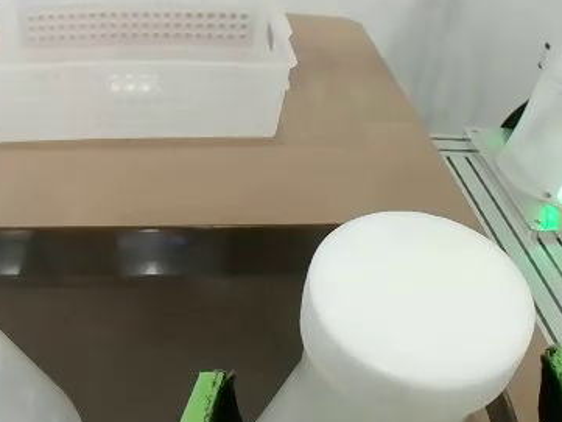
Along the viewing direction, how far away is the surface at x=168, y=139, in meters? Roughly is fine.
approx. 0.46 meters
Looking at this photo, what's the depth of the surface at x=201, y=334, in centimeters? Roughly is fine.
approx. 31 centimeters
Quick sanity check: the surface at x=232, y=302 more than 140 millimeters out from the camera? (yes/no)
yes
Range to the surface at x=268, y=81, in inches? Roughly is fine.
approx. 17 inches
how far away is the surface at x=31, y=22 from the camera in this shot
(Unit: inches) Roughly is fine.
approx. 22 inches
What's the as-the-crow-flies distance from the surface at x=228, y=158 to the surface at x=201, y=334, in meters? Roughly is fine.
approx. 0.18 meters
